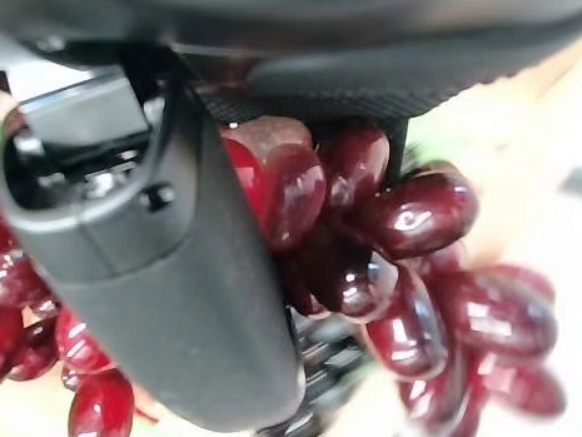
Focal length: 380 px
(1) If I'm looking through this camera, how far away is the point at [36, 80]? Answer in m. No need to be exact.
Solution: Roughly 0.05 m from the viewpoint.
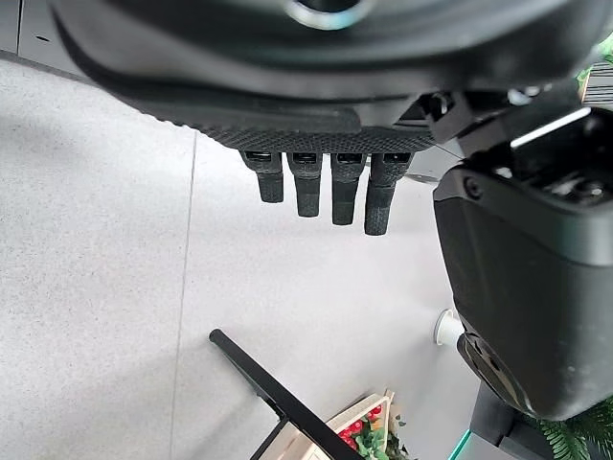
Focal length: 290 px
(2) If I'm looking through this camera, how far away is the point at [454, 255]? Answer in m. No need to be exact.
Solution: Roughly 0.08 m from the viewpoint.
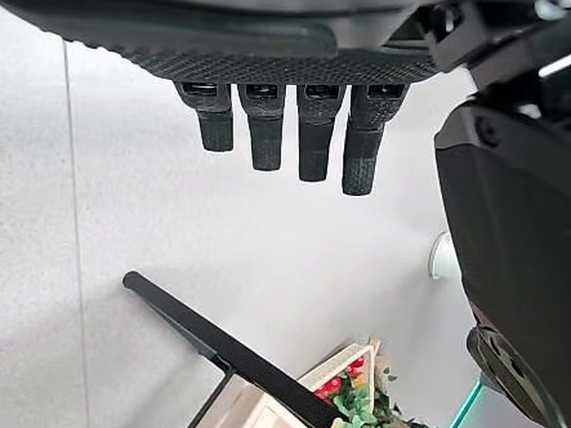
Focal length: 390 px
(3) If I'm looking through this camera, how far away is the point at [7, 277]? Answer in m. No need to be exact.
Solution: Roughly 0.56 m from the viewpoint.
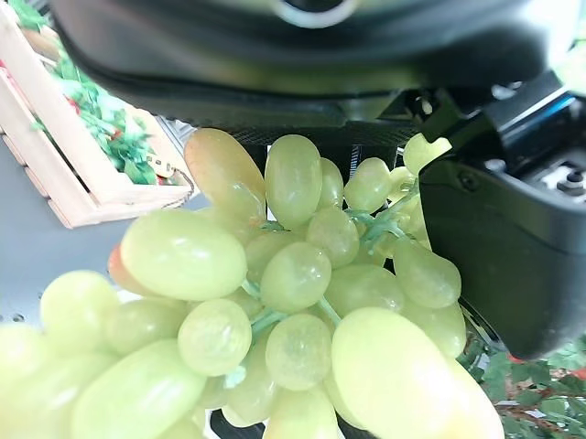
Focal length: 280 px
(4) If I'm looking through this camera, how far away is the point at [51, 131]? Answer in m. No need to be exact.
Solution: Roughly 0.48 m from the viewpoint.
